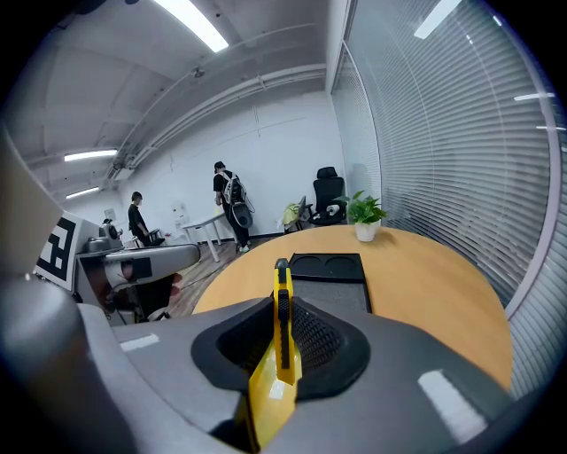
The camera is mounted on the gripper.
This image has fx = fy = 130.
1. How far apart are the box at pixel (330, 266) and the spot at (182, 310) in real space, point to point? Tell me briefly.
Roughly 1.77 m in a straight line.
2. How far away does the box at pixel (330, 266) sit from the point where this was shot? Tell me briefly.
0.33 m or so.
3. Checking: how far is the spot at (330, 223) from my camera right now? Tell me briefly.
I'd estimate 1.85 m.
